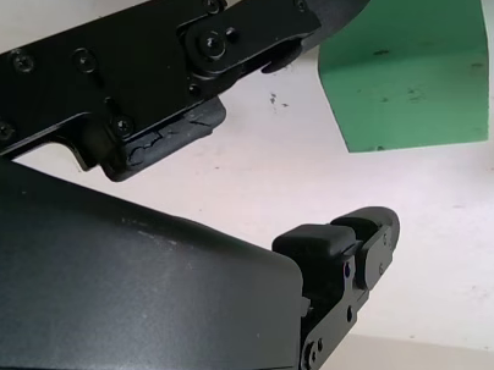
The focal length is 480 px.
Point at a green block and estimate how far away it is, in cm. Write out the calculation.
Pixel: (405, 68)
Endpoints: (319, 58), (486, 42)
Apparent size = sqrt((486 - 319)**2 + (58 - 42)**2) = 168 px
True size ~ 4.5 cm
Distance = focal length * true size / apparent size = 480 * 4.5 / 168 = 12.9 cm
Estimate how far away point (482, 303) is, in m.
0.454
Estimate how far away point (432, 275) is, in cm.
40.9
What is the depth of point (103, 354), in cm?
6.1
